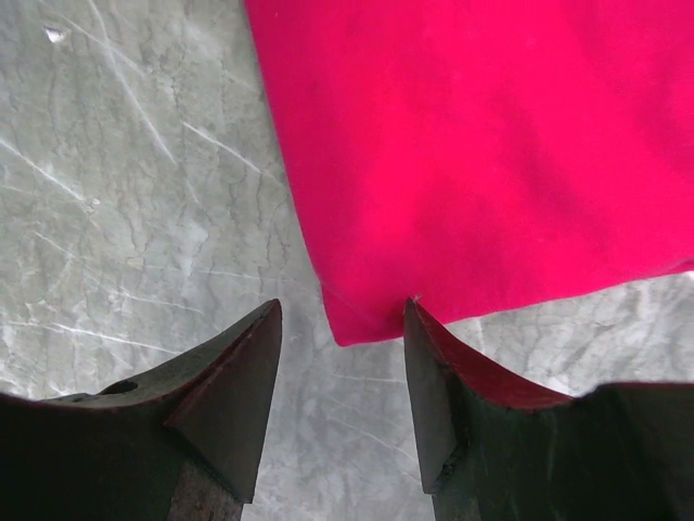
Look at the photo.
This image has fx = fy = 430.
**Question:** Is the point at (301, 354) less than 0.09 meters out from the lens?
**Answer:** Nope

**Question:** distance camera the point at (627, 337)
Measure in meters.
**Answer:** 0.173 meters

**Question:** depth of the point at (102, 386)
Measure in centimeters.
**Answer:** 19.2 centimeters

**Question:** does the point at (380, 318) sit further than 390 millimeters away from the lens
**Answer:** Nope

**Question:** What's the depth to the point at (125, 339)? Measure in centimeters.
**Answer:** 18.2 centimeters

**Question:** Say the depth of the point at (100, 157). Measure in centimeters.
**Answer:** 15.4 centimeters

